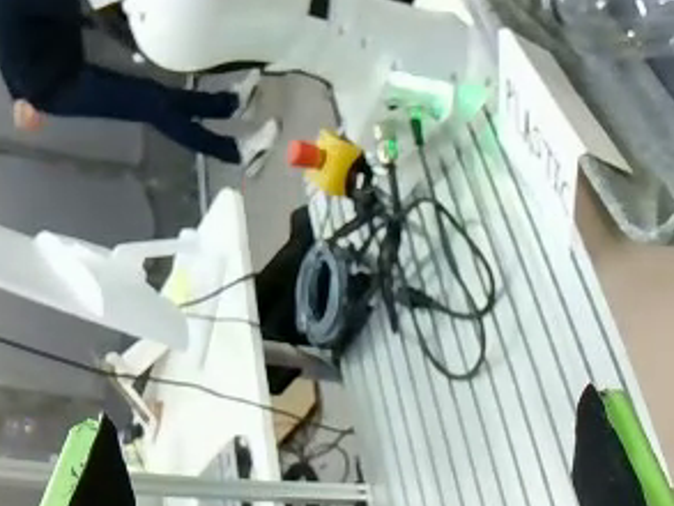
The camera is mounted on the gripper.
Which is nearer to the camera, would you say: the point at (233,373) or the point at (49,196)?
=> the point at (233,373)
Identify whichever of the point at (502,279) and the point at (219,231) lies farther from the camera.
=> the point at (219,231)
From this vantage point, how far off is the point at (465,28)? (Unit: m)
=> 0.968m
